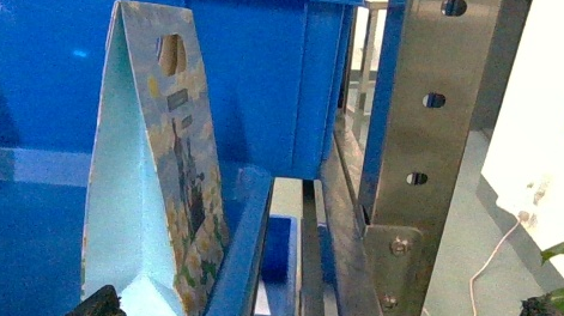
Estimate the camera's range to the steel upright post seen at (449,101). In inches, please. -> 11 in
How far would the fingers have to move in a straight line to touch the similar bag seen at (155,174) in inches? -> 6 in
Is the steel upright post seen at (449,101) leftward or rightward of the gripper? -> right
